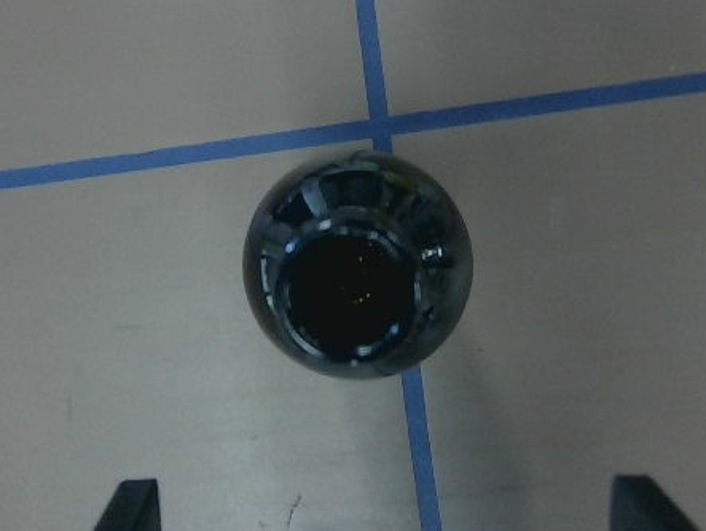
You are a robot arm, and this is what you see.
Check whether the distance from the camera to the spot at pixel (11, 439) exceeds 70 cm. (Y/N)
=> N
Could you estimate how far the spot at pixel (308, 409) is from the camera?
=> 38.6 cm
depth of the spot at pixel (705, 32)
=> 37.2 cm
